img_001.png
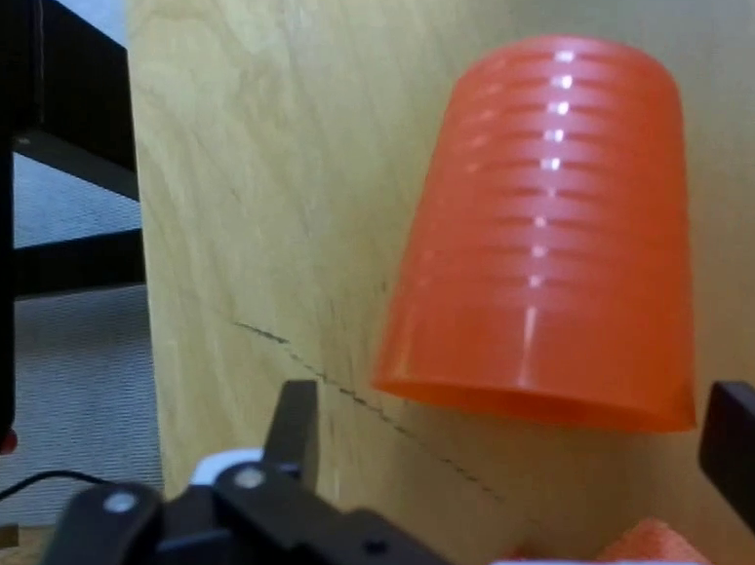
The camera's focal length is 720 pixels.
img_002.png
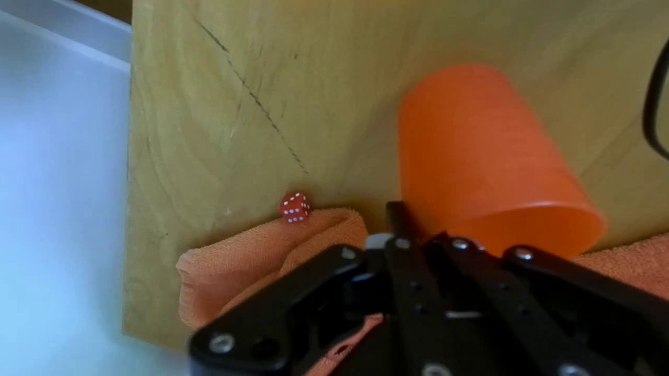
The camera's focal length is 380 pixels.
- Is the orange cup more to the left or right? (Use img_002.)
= right
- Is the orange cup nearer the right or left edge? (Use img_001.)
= right
